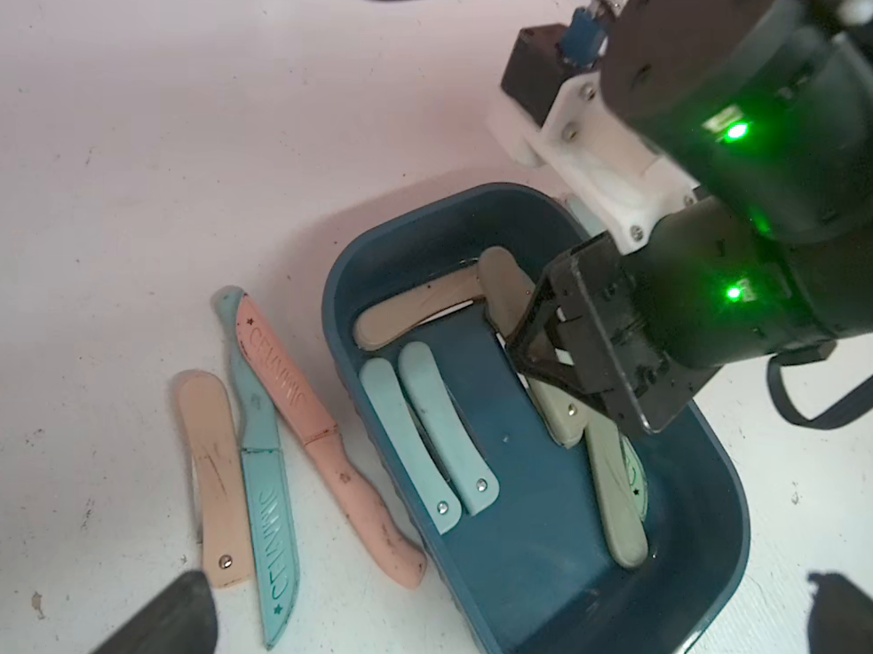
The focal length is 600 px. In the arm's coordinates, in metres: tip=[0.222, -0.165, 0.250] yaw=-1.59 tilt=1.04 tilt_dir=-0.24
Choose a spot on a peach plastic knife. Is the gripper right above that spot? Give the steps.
Peach plastic knife: at (302, 413)
Spot straight below the gripper: (328, 631)
Offset right in the picture ≈ -0.027 m
Offset up in the picture ≈ 0.093 m
Picture right, in the arm's axes = (cos(yaw), sin(yaw)) = (cos(-1.59), sin(-1.59)) = (-0.019, -1.000)
Picture up, in the arm's axes = (-sin(yaw), cos(yaw)) = (1.000, -0.019)
Move = offset right · picture right + offset up · picture up = -0.027 · (-0.019, -1.000) + 0.093 · (1.000, -0.019) = (0.094, 0.025) m
Target = tip + move = (0.222, -0.165) + (0.094, 0.025) = (0.316, -0.140) m
Length of the move = √(0.094² + 0.025²) = 0.097 m
Lined up (within 0.02 m)? 0.097 ≥ 0.02, so no
